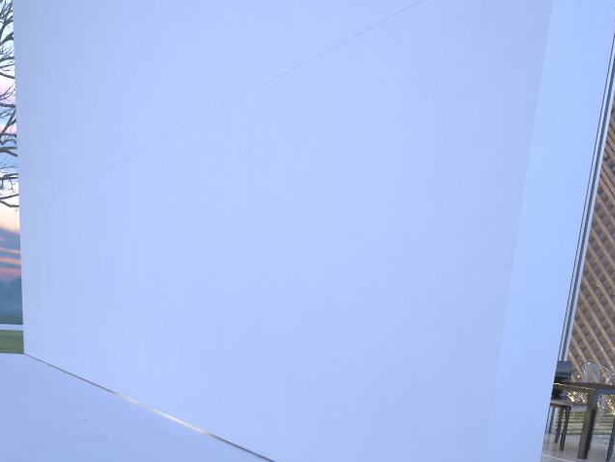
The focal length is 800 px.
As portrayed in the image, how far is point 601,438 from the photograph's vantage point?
457cm

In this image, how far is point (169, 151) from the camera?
14.9ft

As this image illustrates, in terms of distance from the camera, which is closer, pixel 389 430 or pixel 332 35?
pixel 389 430

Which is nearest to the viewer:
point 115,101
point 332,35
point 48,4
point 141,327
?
point 332,35

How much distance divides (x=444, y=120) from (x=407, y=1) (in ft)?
1.33

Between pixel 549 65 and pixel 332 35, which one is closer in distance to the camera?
pixel 549 65

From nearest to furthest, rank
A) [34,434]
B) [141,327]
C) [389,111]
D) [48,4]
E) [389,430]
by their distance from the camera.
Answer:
[389,430] → [389,111] → [34,434] → [141,327] → [48,4]

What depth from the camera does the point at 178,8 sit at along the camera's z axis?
451 centimetres

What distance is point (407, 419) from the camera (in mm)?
2389

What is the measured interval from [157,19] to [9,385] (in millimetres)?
2402

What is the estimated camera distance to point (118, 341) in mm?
5324

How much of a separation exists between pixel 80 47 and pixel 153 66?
177 centimetres

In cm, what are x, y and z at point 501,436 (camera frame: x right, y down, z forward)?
(51, 50, 210)

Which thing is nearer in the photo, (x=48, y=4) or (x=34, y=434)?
(x=34, y=434)

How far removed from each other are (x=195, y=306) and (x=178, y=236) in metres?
0.44

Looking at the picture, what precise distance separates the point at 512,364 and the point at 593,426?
2227 millimetres

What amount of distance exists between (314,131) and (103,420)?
1.84 m

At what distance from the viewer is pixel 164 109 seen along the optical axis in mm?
4636

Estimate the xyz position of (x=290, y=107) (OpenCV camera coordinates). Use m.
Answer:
(-0.07, -0.40, 3.31)

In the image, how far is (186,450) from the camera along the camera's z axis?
3.31 metres

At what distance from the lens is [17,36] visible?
8809 millimetres

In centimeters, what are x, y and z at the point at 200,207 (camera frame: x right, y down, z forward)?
(-50, -10, 408)

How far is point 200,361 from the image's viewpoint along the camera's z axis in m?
3.95
